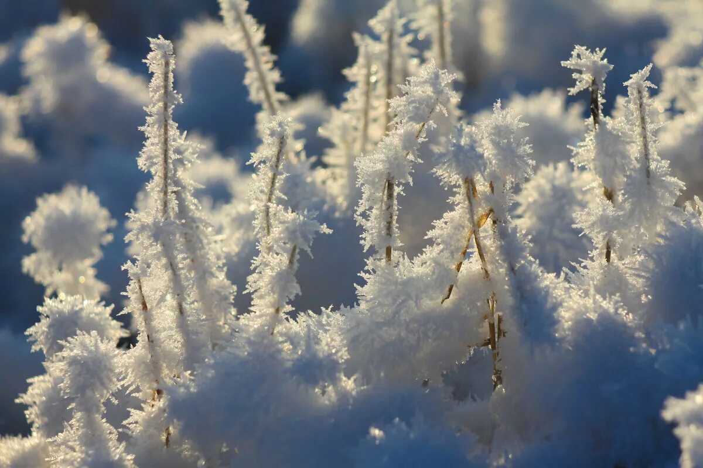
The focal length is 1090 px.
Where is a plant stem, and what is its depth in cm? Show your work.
Pixel: (166, 137)
Endpoints: (164, 218), (167, 59)
Size in the image = sqrt((167 - 164)^2 + (218 - 59)^2) = 159 px
Real size ≈ 3.1 cm
Depth = focal length * real size / size in the image = 1090 * 3.1 / 159 = 21.3 cm
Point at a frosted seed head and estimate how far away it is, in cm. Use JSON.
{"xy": [587, 68], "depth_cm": 20.7}
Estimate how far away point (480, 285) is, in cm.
20.1
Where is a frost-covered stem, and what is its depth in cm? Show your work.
Pixel: (493, 296)
Endpoints: (468, 178), (500, 384)
Size in the image = sqrt((500 - 468)^2 + (384 - 178)^2) = 208 px
Real size ≈ 3.8 cm
Depth = focal length * real size / size in the image = 1090 * 3.8 / 208 = 19.9 cm
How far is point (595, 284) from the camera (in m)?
0.21
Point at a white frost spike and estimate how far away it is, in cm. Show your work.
Pixel: (166, 220)
Endpoints: (152, 40), (180, 374)
Size in the image = sqrt((180 - 152)^2 + (374 - 40)^2) = 335 px
Real size ≈ 6.6 cm
Depth = focal length * real size / size in the image = 1090 * 6.6 / 335 = 21.5 cm
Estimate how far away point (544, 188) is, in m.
0.29
